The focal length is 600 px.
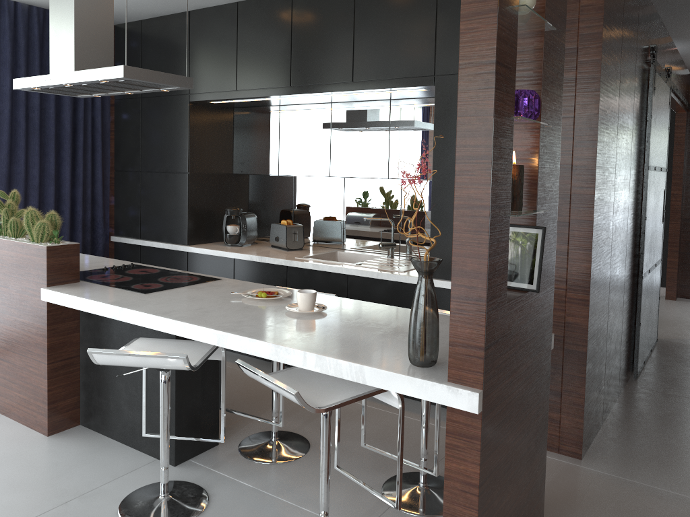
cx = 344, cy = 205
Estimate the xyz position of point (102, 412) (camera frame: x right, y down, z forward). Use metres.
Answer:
(-1.23, 1.05, 3.02)

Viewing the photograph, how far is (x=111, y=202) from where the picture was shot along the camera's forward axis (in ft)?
16.9

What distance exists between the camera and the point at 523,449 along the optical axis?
80.7 inches

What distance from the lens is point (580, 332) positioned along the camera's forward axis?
2.86 m

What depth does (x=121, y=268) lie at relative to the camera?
3.51 meters

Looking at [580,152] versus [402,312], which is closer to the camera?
[402,312]

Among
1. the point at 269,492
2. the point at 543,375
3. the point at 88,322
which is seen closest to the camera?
the point at 543,375

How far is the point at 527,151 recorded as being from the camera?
2044 millimetres

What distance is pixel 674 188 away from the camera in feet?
21.8

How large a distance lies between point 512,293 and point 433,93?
2.02 metres

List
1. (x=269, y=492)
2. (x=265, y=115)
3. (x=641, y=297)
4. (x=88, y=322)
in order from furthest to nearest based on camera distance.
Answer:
1. (x=265, y=115)
2. (x=641, y=297)
3. (x=88, y=322)
4. (x=269, y=492)

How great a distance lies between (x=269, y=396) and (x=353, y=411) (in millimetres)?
545

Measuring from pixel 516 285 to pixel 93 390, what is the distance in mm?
2241

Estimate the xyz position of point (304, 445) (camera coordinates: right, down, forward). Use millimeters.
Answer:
(-198, 1188, 2945)

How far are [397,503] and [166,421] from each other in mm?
965

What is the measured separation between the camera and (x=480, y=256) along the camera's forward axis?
168 cm

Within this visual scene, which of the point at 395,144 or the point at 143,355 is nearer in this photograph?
the point at 143,355

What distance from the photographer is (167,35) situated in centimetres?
465

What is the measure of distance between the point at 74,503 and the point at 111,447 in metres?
0.49

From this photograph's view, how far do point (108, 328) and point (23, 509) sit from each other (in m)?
0.86

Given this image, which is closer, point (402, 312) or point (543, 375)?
point (543, 375)

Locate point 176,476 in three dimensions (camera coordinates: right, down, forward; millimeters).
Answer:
(-745, 1202, 2639)

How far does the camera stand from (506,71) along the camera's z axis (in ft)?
5.61
